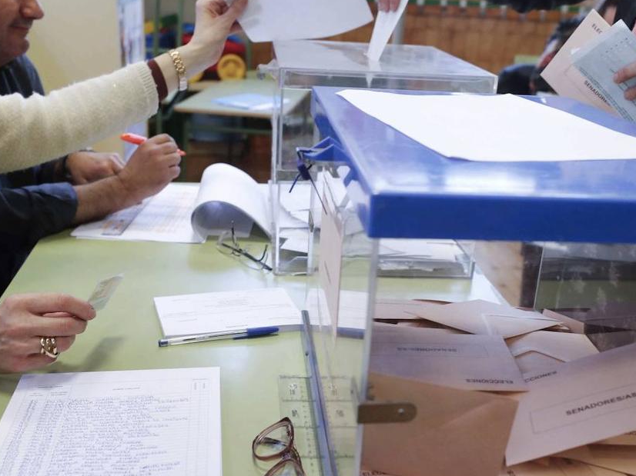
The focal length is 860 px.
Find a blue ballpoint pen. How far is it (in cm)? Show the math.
Location: (220, 336)
Edges: (157, 343), (279, 329)
Size in pixels = sqrt((279 - 157)^2 + (343 - 329)^2) = 123 px
Actual size: about 14.0 cm
Depth = focal length * actual size / size in pixels = 860 * 14.0 / 123 = 97.9 cm
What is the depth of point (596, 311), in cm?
87.9
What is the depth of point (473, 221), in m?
0.603
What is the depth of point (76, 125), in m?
1.299
